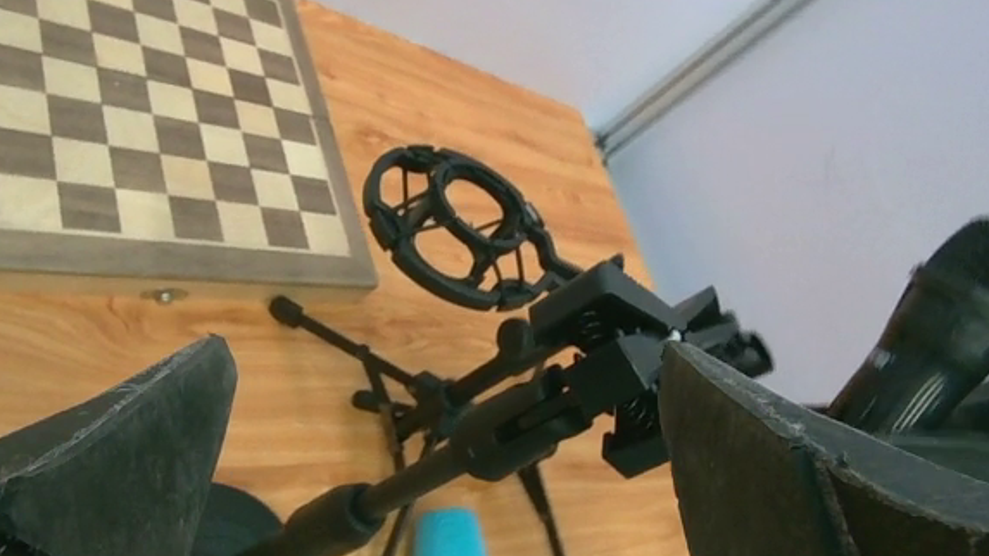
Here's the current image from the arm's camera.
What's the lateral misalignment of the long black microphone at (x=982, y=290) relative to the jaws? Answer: Right by 20.9 centimeters
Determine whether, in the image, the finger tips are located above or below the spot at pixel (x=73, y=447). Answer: Above
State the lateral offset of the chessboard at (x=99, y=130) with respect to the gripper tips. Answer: Left by 20.4 centimeters
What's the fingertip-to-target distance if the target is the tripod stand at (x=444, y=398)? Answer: Around 29.2 centimeters
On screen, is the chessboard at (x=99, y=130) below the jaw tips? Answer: No
